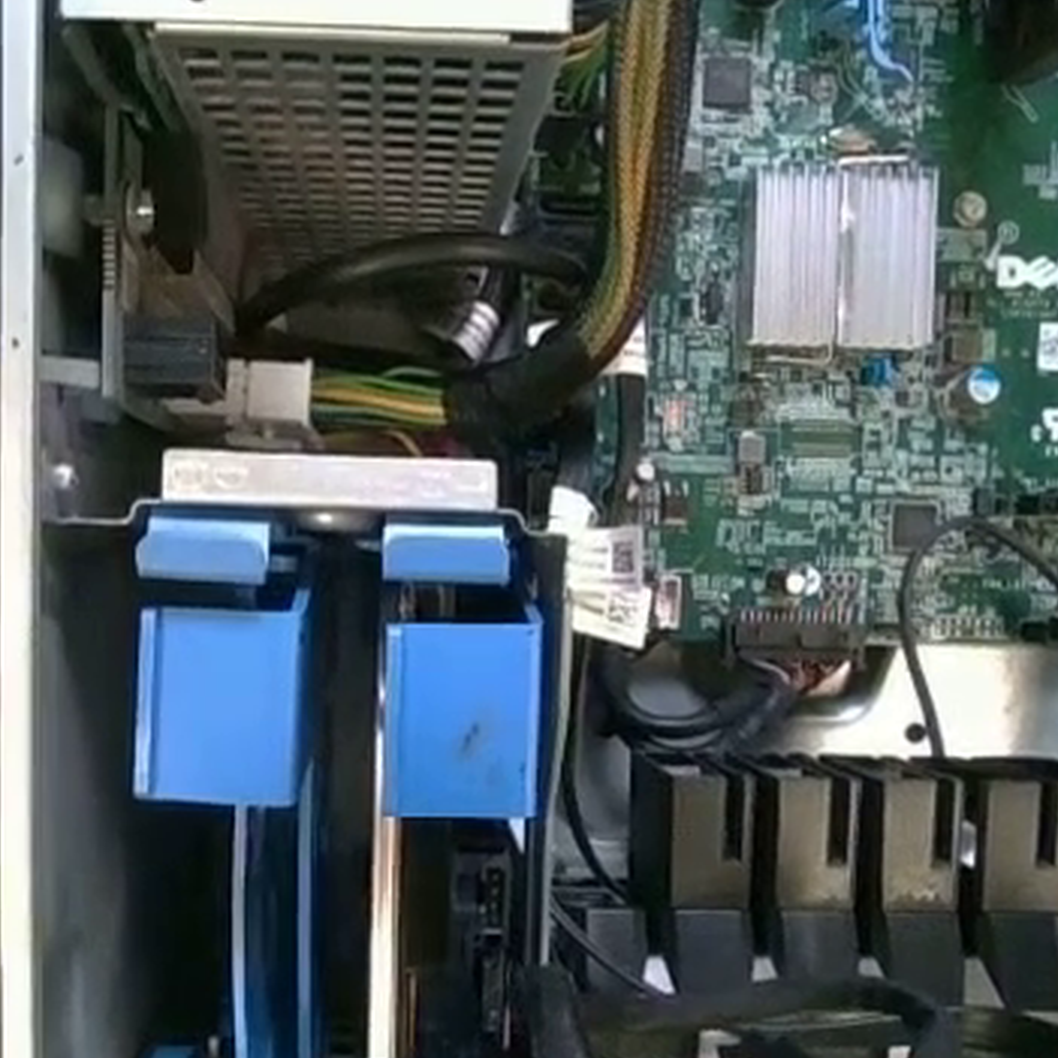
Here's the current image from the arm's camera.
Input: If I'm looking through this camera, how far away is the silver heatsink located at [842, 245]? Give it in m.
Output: about 0.285 m
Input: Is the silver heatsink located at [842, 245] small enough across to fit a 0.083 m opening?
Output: yep
